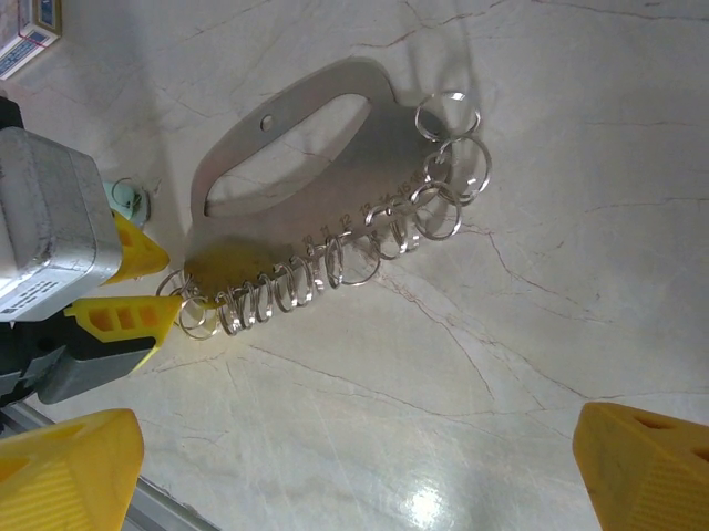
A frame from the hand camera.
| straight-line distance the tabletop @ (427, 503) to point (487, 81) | 159 mm. |
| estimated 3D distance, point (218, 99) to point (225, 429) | 171 mm. |
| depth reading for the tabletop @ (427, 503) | 161 mm. |
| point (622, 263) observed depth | 135 mm. |
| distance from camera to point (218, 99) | 230 mm. |
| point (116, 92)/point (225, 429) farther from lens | Point (116, 92). |
